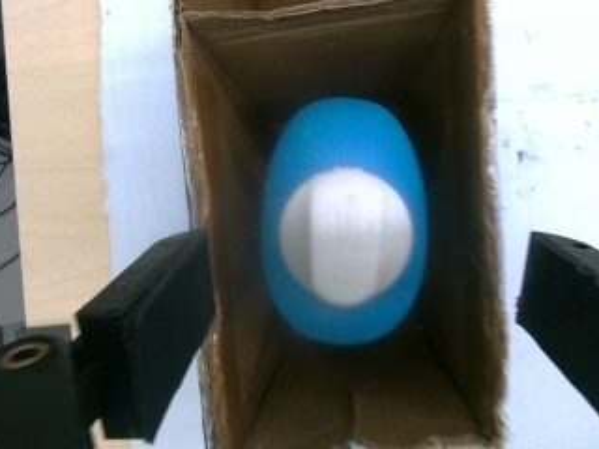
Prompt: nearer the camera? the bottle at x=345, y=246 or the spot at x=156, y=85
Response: bottle at x=345, y=246

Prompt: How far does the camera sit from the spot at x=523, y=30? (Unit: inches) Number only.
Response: 11.0

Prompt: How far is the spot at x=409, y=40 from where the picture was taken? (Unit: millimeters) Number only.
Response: 162

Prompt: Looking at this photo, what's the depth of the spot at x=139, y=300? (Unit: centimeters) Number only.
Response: 7.1

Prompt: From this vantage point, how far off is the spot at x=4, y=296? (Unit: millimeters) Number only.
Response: 1097

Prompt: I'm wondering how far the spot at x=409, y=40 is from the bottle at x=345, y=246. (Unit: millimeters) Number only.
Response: 110

